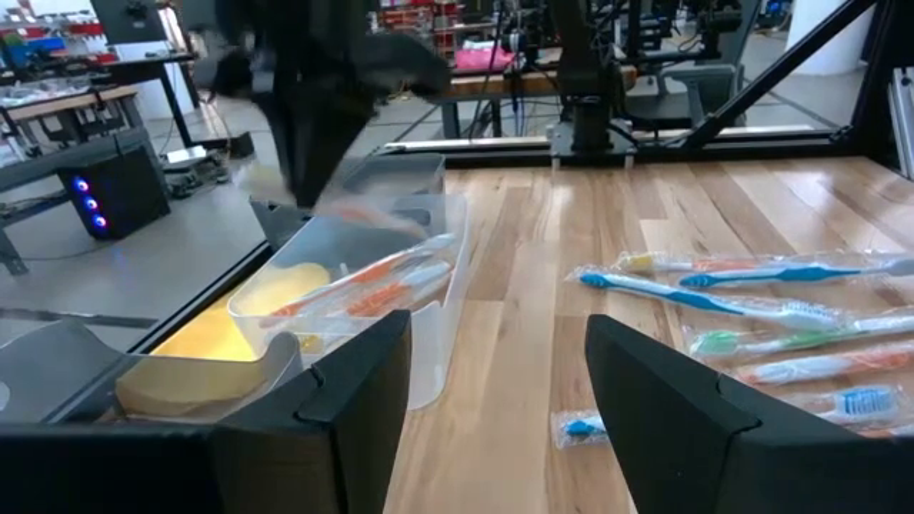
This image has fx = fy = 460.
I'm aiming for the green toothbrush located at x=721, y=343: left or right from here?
Right!
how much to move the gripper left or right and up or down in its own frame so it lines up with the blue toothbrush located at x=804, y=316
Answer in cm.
Shift 23.3 centimetres to the right and 9.2 centimetres down.
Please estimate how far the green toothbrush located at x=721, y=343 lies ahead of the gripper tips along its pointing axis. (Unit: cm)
18.4 centimetres ahead.
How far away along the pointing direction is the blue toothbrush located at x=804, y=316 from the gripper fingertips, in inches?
7.7 inches in the pointing direction.
